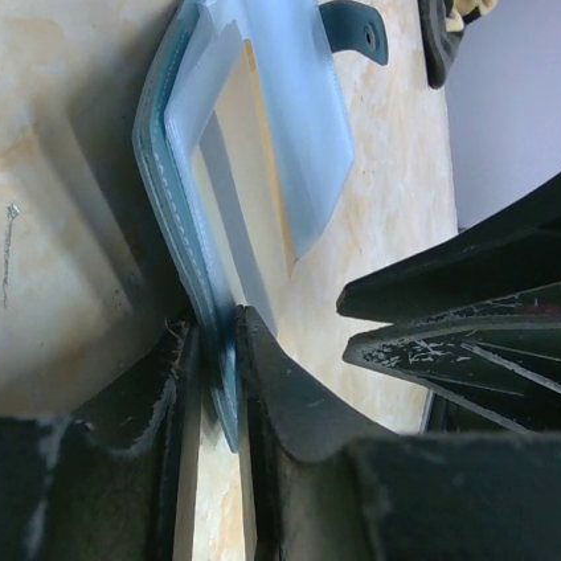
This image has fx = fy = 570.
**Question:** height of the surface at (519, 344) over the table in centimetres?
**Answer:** Measured up from the table, the surface at (519, 344) is at 7.7 centimetres.

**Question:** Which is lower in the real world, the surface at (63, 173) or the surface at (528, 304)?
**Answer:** Of the surface at (63, 173) and the surface at (528, 304), the surface at (63, 173) is lower.

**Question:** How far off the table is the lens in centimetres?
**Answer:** The camera is 8.3 centimetres above the table.

